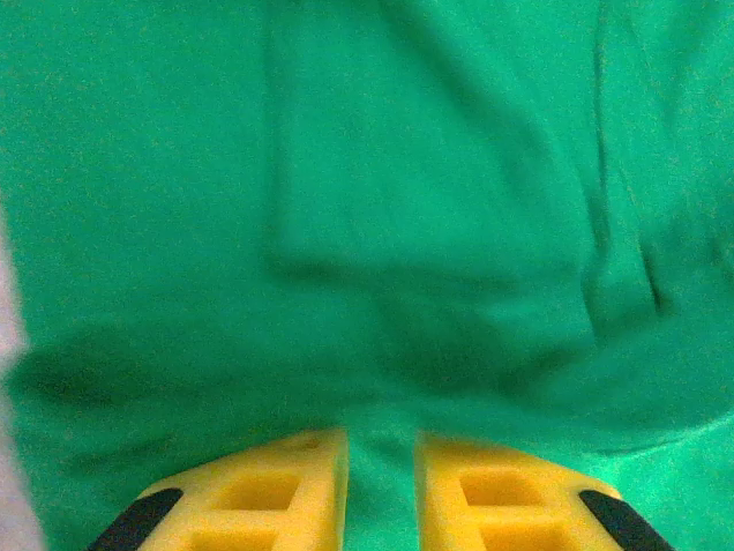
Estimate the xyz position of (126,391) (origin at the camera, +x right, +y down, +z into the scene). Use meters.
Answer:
(-0.052, 0.025, 0.099)

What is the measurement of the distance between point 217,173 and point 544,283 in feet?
0.30

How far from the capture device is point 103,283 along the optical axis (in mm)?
98

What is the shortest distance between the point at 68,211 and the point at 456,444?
0.09 meters

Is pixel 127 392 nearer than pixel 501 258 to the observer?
Yes

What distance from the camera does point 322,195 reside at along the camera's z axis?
10.7cm

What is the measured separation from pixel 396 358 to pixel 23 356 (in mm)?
81

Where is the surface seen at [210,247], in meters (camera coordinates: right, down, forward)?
(-0.036, -0.006, 0.105)

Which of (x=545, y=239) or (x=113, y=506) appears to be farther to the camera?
(x=545, y=239)

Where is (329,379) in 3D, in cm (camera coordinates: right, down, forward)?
(-0.9, 2.5, 10.9)

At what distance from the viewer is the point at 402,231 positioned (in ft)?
0.37

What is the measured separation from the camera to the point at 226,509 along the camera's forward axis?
64 millimetres

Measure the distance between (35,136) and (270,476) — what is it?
0.259 feet

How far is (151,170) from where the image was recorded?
98 mm

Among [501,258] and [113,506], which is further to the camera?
[501,258]

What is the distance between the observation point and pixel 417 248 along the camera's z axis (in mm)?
115

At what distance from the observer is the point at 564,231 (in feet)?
0.42

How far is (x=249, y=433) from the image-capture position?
100 millimetres

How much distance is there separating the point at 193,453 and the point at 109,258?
0.151 ft

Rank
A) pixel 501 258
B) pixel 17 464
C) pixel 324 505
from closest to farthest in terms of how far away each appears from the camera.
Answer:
pixel 324 505 → pixel 17 464 → pixel 501 258

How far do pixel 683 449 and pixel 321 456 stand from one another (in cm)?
13.2

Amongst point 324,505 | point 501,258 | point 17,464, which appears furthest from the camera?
point 501,258

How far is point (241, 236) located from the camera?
10.6 centimetres
